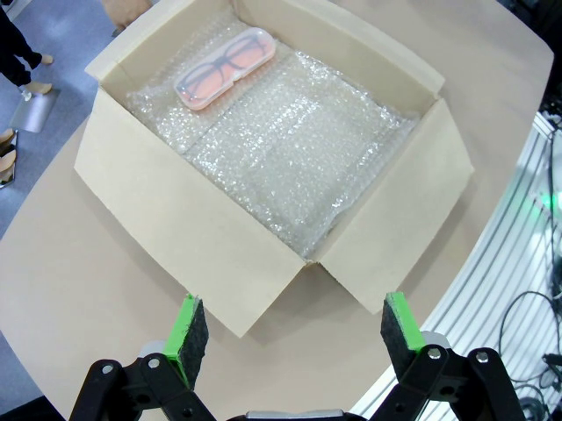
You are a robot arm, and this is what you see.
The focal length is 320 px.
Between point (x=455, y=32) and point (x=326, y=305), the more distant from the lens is point (x=455, y=32).
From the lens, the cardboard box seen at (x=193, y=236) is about 33.1 cm away.
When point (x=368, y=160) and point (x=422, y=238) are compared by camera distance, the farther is point (x=368, y=160).
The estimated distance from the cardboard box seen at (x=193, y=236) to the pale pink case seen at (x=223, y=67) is 24.8 cm.
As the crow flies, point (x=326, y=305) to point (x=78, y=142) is 45.7 cm.
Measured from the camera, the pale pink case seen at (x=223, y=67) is 41.6 cm away.
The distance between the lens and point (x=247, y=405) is 36.3 cm.
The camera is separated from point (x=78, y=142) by 44.1 cm.
